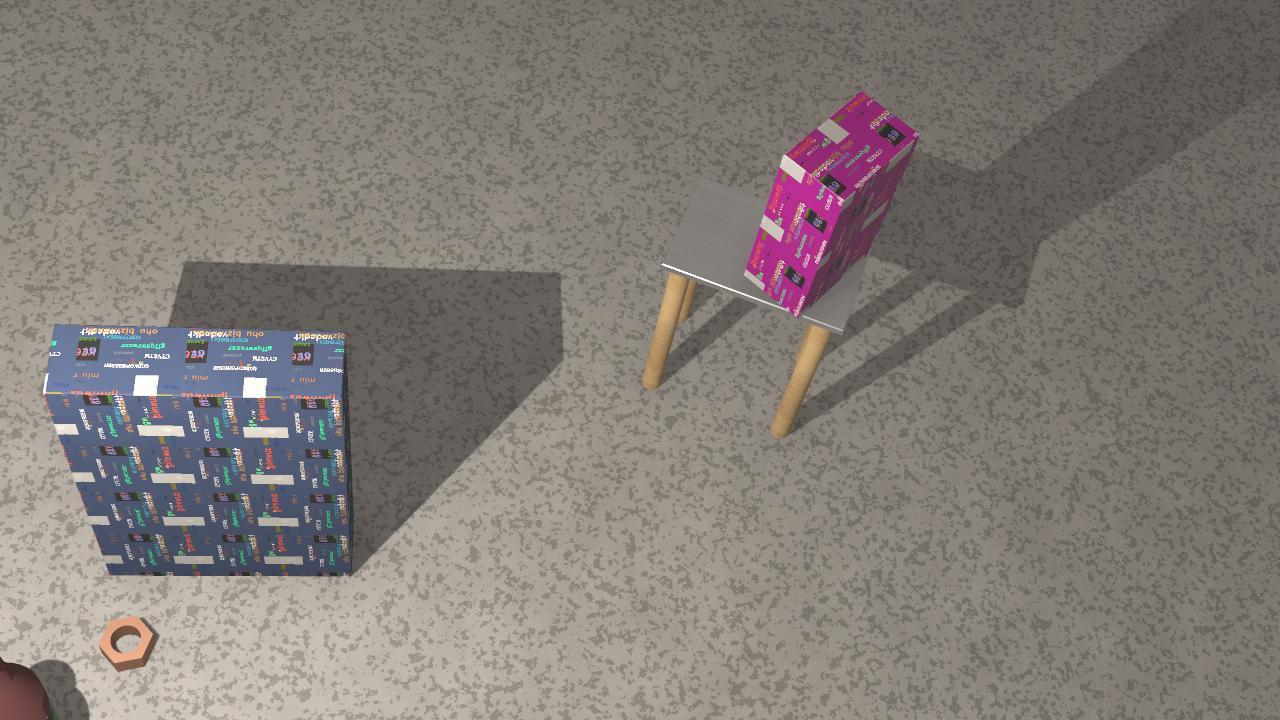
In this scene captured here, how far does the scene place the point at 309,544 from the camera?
1.33 m

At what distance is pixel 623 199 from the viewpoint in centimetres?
165.6

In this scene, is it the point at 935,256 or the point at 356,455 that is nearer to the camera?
the point at 356,455

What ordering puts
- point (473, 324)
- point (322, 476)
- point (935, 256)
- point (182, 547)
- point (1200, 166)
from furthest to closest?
point (1200, 166) > point (935, 256) > point (473, 324) > point (182, 547) > point (322, 476)

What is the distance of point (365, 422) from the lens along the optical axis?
1.47m

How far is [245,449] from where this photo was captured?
118.2 centimetres

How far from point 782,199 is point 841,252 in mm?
84

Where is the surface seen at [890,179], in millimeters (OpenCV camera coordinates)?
(206, -148, 1281)

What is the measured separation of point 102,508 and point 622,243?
23.93 inches

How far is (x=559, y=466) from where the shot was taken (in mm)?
1476

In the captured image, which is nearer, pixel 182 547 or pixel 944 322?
pixel 182 547

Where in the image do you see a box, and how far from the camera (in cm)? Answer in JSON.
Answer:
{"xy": [208, 447], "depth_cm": 117.6}

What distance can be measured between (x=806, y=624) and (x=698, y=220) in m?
0.38

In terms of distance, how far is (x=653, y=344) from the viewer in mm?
1474

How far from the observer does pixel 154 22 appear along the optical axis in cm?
169.9

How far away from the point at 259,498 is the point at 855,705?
1.813 ft

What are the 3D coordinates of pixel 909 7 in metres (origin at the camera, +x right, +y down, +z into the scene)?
(0.324, -0.423, 1.870)

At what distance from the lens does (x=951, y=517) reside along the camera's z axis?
1.50 meters
